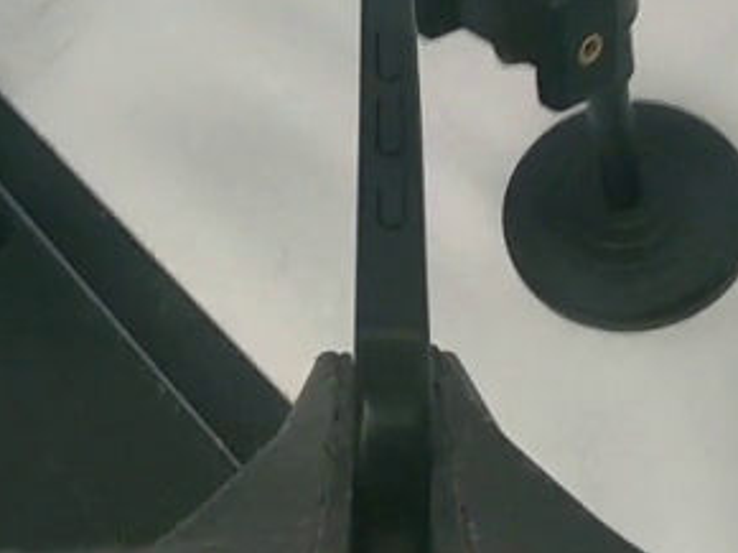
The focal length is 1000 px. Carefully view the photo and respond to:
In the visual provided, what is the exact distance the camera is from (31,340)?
0.518 m

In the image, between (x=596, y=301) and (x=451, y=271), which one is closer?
(x=596, y=301)

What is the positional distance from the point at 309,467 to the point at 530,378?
0.342 metres

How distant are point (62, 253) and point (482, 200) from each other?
230 mm

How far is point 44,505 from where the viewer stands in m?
0.475

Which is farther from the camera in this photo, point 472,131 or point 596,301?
point 472,131

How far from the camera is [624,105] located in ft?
1.188

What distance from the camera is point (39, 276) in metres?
0.535

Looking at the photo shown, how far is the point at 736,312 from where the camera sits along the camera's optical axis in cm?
41.6

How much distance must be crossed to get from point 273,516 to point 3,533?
43.4 cm

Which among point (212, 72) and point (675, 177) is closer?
point (675, 177)

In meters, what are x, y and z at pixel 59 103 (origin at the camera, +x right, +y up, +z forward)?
(-0.182, 0.102, 0.589)

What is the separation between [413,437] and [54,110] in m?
0.533

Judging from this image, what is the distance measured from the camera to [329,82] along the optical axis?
1.745 feet

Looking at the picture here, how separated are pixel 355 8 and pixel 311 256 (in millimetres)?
151

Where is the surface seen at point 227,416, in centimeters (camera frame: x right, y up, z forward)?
(-6.6, -6.5, 46.9)

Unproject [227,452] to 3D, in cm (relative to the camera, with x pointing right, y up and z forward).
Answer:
(-6.4, -8.0, 46.0)

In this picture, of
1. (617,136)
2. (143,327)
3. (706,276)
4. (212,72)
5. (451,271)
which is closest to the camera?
(617,136)

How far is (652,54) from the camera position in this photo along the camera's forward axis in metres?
0.479

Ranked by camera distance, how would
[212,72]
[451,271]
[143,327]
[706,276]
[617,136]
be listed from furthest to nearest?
[212,72] → [143,327] → [451,271] → [706,276] → [617,136]

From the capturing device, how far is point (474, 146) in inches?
19.21

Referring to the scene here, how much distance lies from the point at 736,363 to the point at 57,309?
0.335m

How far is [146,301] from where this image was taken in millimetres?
510
